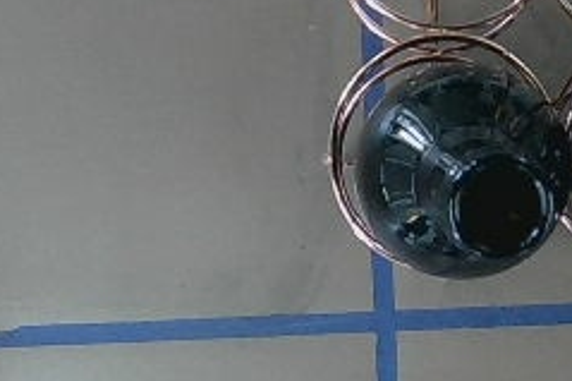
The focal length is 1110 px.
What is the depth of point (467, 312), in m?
0.53
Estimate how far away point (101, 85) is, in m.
0.52
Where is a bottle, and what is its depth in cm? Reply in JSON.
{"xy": [465, 166], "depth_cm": 26.7}
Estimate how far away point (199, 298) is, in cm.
52.7
